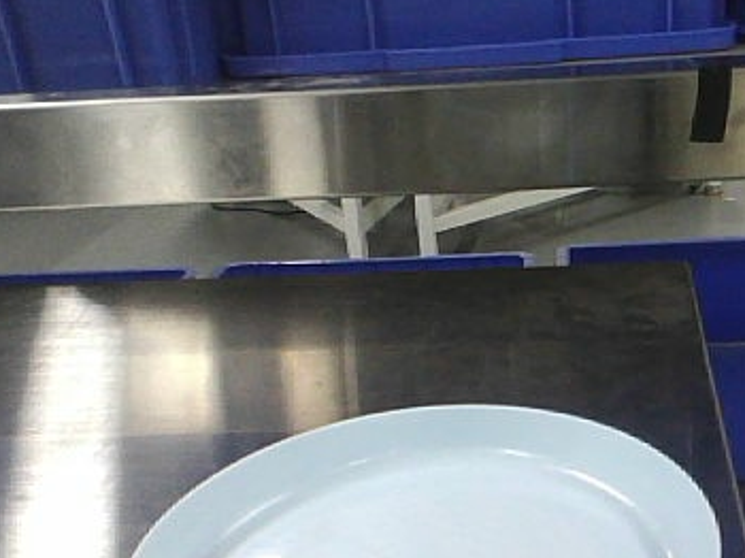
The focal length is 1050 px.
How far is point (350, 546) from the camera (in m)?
0.361
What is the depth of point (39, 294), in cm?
61.3
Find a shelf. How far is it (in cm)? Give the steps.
Pixel: (479, 128)
Endpoints: (516, 81), (523, 187)
Size in the image = √((523 − 516)² + (187 − 81)²) = 106 px
Real size ≈ 5.6 cm
Depth = focal length × real size / size in the image = 1050 × 5.6 / 106 = 55.5 cm
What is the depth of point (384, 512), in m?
0.378
